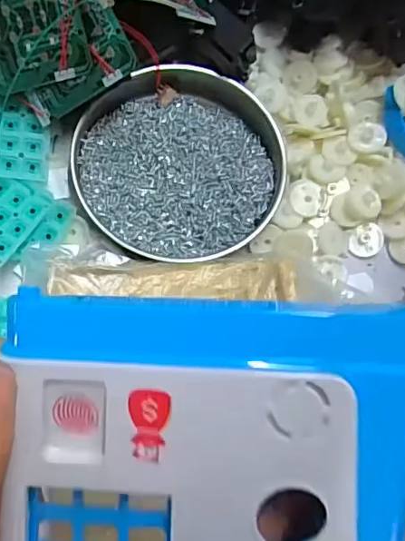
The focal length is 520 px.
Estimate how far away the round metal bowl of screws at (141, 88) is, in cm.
34.4
